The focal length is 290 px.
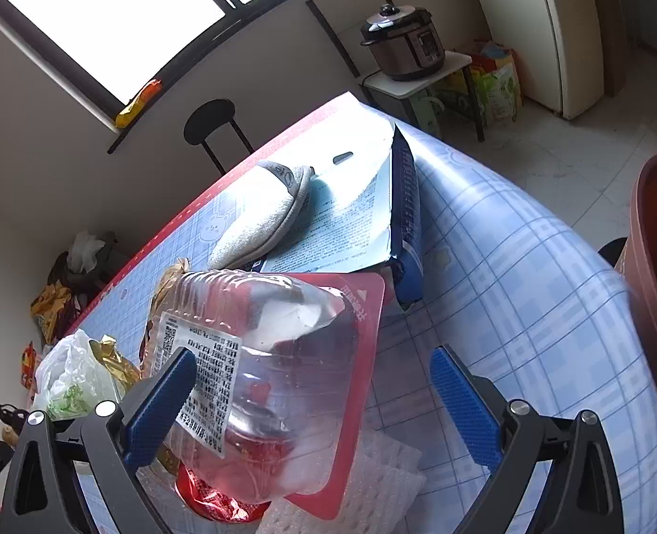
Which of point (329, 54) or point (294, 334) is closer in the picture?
point (294, 334)

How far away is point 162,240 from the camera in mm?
488

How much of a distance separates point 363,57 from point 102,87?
47.04 inches

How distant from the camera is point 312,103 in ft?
3.806

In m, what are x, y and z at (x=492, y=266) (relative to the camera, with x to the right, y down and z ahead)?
(0.098, 0.000, 0.153)

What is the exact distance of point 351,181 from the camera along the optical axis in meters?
0.211

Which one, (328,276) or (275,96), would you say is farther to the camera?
(275,96)

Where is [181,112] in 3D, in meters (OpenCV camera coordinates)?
(-0.602, -0.645, 0.965)

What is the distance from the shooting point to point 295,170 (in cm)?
23.1

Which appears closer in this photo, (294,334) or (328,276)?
(294,334)

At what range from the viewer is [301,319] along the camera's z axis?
10.9cm

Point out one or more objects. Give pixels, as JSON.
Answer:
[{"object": "clear blister pack", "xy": [266, 376]}]

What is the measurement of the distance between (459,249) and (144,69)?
141.6 cm

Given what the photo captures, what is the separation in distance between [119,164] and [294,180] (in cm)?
124.8

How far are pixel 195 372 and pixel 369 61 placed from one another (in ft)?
4.630

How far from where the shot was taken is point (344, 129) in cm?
34.2

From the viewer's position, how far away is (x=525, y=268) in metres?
0.134

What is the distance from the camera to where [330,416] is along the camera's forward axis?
109mm
